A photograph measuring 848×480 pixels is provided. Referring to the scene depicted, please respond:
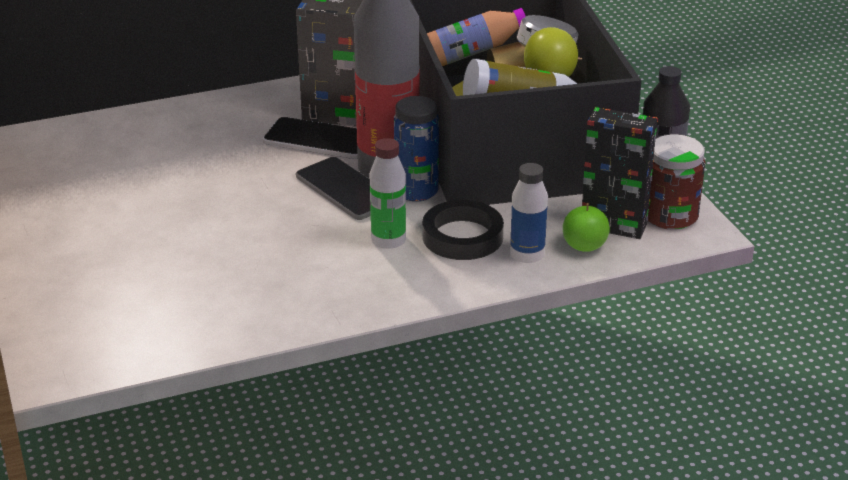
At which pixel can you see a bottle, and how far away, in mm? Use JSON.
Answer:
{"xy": [474, 35], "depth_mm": 2195}

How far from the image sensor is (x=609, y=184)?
76.38 inches

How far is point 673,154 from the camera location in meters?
1.94

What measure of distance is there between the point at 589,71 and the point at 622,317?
0.90 metres

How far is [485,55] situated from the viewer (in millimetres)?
2337

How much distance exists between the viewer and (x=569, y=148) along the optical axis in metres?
2.02

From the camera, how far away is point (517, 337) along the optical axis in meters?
2.92

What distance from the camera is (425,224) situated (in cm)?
195.7

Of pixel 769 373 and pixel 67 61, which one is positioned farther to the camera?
pixel 769 373

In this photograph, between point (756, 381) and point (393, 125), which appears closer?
point (393, 125)

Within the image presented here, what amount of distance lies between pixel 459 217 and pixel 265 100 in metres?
0.45

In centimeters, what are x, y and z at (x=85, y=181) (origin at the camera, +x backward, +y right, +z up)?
(-209.1, -47.6, 8.2)

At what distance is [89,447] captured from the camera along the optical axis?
2655 mm

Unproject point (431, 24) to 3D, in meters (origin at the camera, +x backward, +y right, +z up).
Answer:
(-2.287, 0.012, 0.332)

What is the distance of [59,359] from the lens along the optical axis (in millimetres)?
1763

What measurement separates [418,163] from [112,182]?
1.440 ft

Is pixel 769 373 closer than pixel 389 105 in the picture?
No

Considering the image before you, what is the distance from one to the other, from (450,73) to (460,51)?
14.2cm
